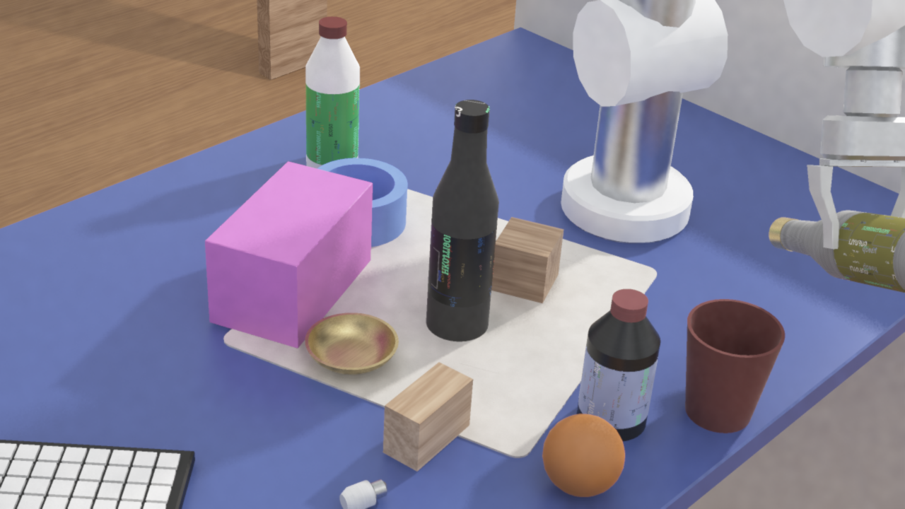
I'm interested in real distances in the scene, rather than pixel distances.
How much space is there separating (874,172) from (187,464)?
886mm

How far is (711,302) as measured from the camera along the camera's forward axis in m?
1.166

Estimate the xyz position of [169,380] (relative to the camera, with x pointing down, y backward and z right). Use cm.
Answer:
(11.2, -118.3, -25.2)

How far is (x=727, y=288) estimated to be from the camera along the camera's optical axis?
1.351 metres

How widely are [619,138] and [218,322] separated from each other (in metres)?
0.453

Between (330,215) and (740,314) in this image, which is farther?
(330,215)

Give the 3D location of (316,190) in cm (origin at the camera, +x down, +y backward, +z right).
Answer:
(-6.2, -128.4, -13.1)

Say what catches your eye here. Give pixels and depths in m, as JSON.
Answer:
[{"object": "bowl", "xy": [351, 343], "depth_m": 1.233}, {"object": "ball", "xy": [583, 455], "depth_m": 1.049}]

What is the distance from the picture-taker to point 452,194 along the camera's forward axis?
46.14 inches

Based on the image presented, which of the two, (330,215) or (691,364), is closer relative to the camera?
(691,364)

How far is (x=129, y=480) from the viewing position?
3.453 ft

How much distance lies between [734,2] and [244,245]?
0.720 meters

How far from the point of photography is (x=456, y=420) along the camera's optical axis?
1.127 m

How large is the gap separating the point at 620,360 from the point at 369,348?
251 mm

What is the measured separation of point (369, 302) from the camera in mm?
1295

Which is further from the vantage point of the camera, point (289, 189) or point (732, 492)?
point (732, 492)

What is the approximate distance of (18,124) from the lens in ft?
10.265

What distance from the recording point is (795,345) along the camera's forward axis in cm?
127.8
